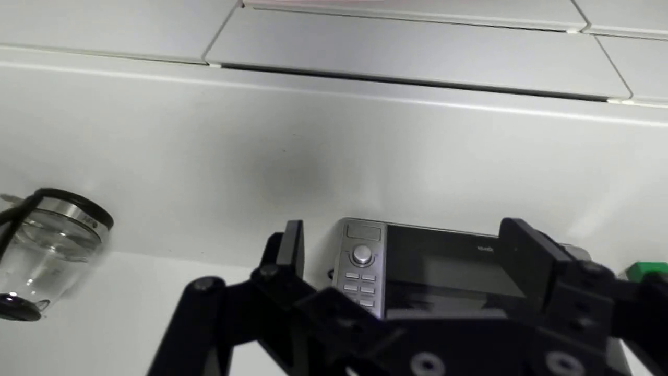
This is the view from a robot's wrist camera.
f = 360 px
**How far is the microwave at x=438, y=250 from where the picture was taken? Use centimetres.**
Around 62.6 cm

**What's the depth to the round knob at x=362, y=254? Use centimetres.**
Around 60.4 cm

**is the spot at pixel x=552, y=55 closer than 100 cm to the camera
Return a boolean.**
True

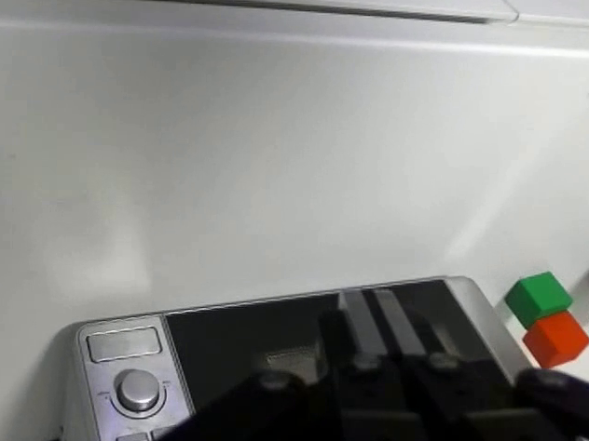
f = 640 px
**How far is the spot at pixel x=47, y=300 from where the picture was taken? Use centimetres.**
Around 49.7 cm

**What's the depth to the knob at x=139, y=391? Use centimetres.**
Around 48.3 cm

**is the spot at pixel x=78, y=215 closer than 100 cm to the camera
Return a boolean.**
True

